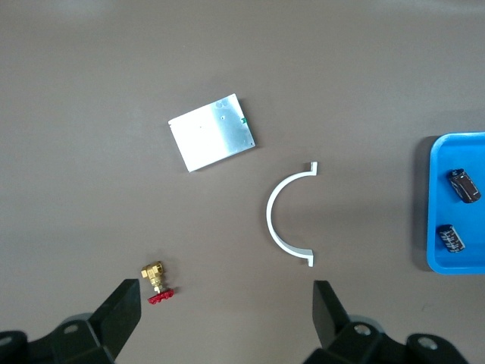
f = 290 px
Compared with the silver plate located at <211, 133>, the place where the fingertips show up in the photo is lower.
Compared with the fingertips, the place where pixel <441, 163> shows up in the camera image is higher.
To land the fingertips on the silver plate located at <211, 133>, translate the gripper 5.1 centimeters left, 12.3 centimeters up and 37.1 centimeters forward.
